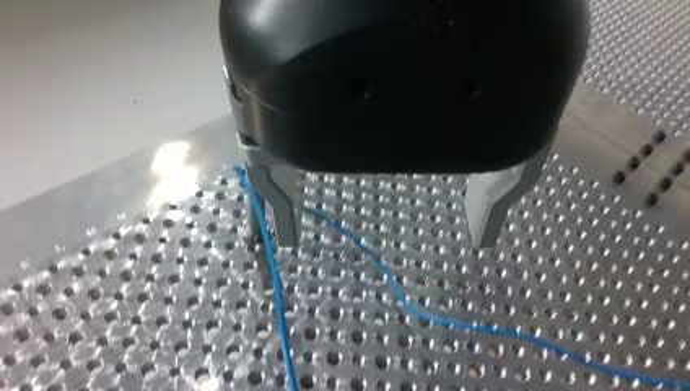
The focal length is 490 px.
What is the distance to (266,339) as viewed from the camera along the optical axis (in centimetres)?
28.9

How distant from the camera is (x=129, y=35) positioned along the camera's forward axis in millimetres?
473

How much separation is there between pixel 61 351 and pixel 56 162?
148 millimetres

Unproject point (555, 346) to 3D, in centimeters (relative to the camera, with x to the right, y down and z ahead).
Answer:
(12.9, 8.5, 31.4)

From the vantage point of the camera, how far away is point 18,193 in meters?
0.331

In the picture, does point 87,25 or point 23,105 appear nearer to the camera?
point 23,105

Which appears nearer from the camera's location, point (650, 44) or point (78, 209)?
point (78, 209)

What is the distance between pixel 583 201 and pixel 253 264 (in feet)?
0.879

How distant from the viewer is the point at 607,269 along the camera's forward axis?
36.3cm

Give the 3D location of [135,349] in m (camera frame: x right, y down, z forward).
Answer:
(-0.119, 0.077, 0.275)

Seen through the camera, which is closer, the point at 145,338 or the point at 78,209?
the point at 145,338

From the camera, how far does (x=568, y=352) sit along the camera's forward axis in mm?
312

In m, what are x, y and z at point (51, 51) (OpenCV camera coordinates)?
(-0.265, -0.141, 0.438)

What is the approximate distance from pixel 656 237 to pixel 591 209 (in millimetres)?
51

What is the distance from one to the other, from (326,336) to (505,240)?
0.154 meters

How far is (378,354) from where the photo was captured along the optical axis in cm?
29.3

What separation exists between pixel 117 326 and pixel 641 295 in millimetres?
343

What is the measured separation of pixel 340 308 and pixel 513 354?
0.110m

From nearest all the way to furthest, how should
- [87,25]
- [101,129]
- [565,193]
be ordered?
1. [101,129]
2. [565,193]
3. [87,25]

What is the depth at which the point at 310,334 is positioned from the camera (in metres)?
0.296

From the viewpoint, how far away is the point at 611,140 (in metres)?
0.460

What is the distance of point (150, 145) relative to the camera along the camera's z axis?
0.374 meters

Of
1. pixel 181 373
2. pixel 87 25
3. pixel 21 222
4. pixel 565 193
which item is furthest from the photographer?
pixel 87 25
